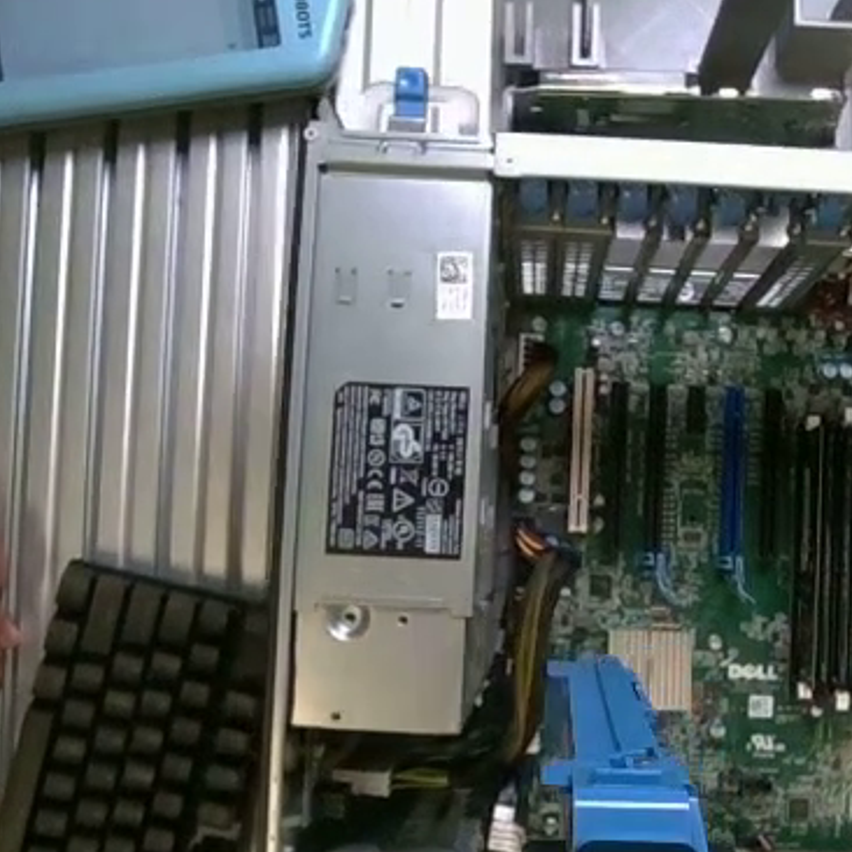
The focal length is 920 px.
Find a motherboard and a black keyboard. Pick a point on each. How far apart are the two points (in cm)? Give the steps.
Motherboard: at (829, 510), depth ≈ 48.9 cm
Black keyboard: at (126, 808), depth ≈ 47.1 cm
Offset across the image ≈ 40.0 cm
Depth offset = 48.9 - 47.1 = 1.8 cm
Total distance = √(offset across the image² + depth offset²) = √(40.0² + 1.8²) = 40.0 cm
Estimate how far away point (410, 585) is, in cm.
34.3
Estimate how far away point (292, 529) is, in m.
0.340
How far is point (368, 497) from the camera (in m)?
0.343
